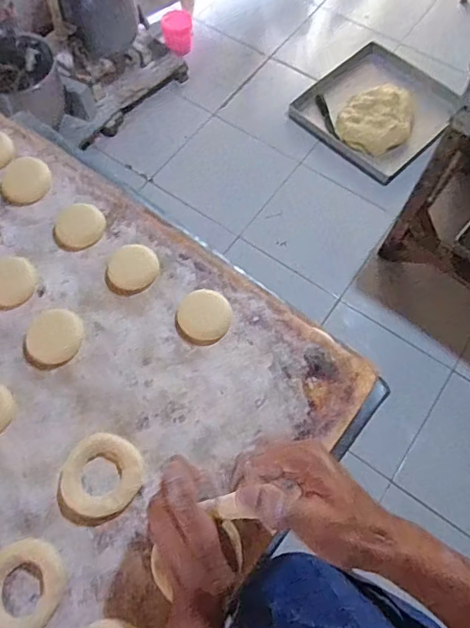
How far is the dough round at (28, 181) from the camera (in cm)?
60.5
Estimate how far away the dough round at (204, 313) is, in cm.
53.1
